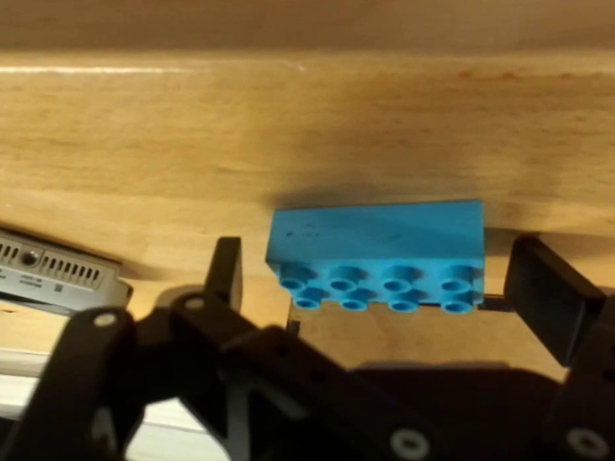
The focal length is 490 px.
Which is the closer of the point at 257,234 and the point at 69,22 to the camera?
the point at 69,22

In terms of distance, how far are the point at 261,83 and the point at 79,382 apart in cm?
7.2

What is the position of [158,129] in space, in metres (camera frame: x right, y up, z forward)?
(-0.040, 0.027, 0.129)

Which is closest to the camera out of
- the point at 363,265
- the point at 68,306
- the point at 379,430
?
the point at 379,430

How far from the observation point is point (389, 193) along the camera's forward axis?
14.5cm

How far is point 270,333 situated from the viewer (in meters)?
0.10

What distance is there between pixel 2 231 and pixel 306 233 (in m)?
0.14

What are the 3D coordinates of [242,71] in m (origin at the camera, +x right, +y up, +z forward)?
(-0.015, 0.036, 0.109)

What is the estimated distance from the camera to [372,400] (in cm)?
7.5

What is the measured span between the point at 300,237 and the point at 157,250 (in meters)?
0.08

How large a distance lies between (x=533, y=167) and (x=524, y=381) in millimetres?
58

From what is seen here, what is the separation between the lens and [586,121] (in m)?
0.11

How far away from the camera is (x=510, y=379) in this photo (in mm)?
94

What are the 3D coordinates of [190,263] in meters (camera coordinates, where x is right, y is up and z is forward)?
(-0.050, -0.014, 0.207)

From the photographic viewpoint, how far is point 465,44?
102mm

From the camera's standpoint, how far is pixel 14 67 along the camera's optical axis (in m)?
0.12

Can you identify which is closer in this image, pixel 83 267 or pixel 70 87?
pixel 70 87

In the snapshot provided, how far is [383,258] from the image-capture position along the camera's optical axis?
5.58 inches

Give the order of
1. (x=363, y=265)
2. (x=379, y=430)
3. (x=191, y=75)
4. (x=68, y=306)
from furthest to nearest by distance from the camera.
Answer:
(x=68, y=306) → (x=363, y=265) → (x=191, y=75) → (x=379, y=430)

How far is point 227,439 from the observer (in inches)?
4.03

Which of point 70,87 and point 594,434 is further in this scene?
point 70,87

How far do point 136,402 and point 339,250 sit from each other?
0.228 feet

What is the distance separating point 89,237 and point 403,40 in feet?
0.49
